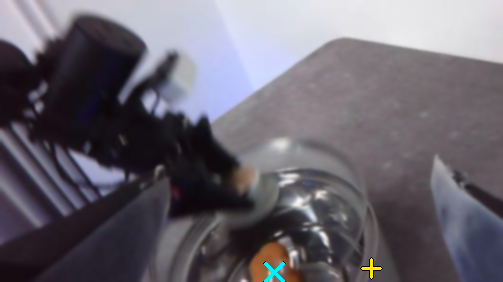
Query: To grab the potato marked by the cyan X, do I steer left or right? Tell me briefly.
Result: The potato marked by the cyan X? left.
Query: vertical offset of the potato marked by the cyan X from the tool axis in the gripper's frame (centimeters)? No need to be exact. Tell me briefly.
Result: 28 cm down.
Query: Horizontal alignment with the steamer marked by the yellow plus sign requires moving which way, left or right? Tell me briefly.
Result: Should be right.
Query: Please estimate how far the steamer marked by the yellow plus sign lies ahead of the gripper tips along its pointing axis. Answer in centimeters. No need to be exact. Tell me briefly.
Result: Approximately 20 cm.
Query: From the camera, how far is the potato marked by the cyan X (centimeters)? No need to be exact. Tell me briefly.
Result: Roughly 47 cm.
